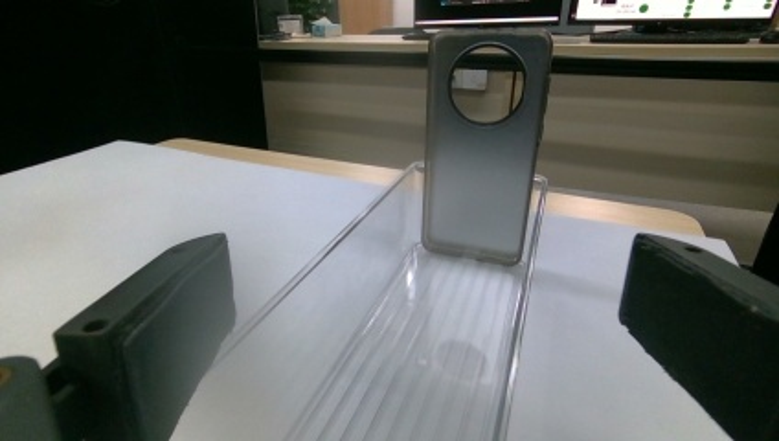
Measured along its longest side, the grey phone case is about 16.3 cm.
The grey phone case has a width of 7.7 cm.
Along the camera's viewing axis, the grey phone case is 28.6 cm out.
